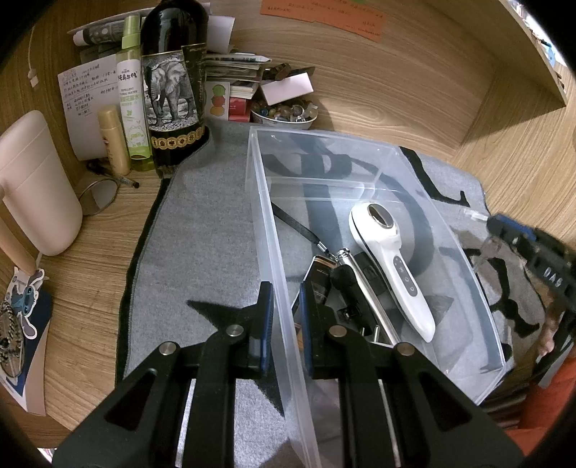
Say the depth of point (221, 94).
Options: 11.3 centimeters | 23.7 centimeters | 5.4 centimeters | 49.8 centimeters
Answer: 23.7 centimeters
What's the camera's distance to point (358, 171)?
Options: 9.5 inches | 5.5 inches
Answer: 9.5 inches
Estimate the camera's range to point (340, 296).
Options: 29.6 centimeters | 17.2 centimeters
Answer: 17.2 centimeters
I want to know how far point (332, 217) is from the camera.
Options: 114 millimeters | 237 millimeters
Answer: 237 millimeters
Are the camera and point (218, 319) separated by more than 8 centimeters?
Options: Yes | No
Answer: Yes
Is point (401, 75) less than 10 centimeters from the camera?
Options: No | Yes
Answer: No
